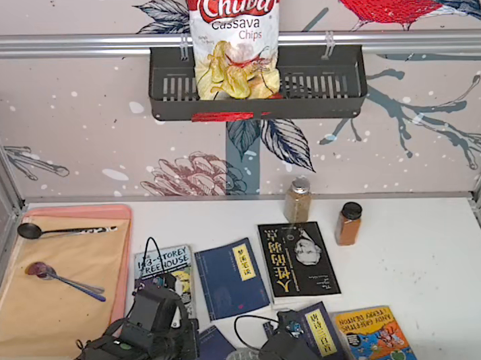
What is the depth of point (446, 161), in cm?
123.0
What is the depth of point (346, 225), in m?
1.092
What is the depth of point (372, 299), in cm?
102.8
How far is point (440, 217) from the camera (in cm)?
120.6
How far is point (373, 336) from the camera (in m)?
0.961
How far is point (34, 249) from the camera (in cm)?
112.9
